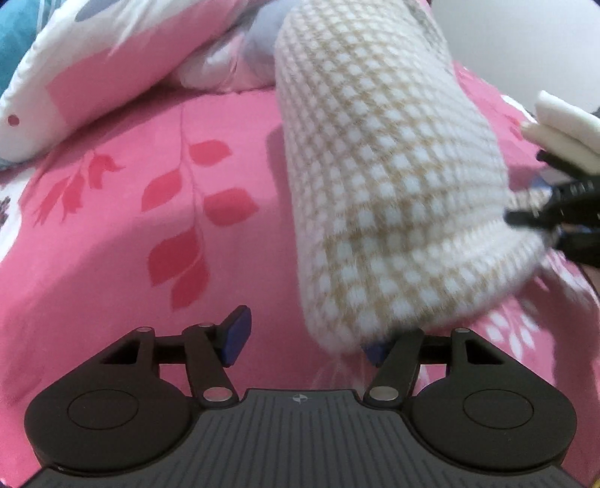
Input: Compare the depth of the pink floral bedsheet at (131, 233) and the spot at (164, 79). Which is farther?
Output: spot at (164, 79)
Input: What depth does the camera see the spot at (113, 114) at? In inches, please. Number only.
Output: 13.9
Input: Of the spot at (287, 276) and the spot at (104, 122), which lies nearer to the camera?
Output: spot at (287, 276)
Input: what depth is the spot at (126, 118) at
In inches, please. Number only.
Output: 13.8
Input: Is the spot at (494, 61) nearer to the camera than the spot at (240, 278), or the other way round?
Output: spot at (240, 278)
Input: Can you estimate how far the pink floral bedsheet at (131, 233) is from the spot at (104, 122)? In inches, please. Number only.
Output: 11.0
